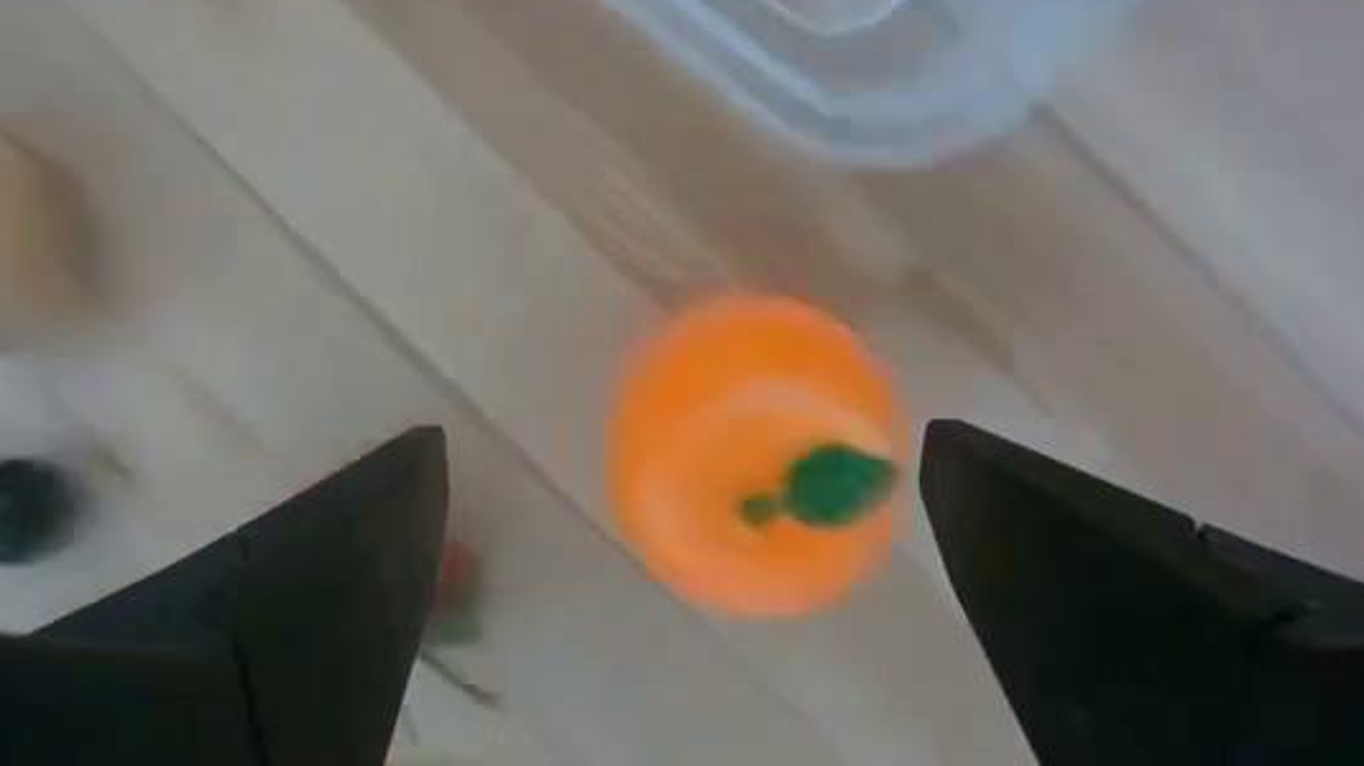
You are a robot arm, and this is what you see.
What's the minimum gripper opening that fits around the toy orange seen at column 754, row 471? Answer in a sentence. It measures about 4.5 centimetres.
